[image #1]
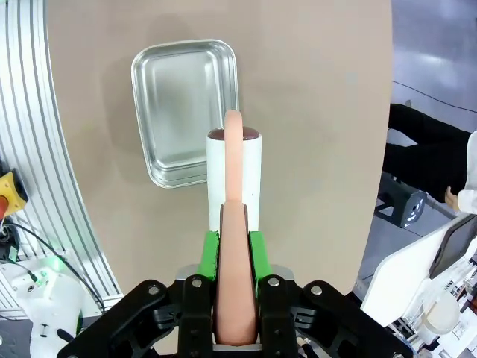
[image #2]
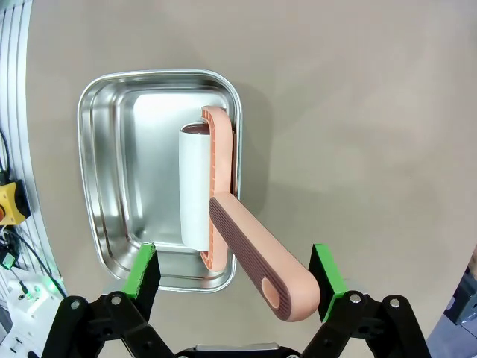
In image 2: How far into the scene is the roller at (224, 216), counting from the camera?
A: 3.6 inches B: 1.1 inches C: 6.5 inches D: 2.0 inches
C

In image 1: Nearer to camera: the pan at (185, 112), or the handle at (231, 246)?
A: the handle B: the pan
A

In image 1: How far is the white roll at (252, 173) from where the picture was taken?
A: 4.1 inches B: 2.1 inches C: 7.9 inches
C

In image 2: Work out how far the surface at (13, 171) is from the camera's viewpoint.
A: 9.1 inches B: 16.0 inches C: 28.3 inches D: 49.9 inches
B

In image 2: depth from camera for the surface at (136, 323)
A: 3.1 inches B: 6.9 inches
A

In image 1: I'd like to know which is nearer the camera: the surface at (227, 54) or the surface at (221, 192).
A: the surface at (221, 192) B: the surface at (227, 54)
A

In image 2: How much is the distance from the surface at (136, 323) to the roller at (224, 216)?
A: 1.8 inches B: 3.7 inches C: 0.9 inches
B

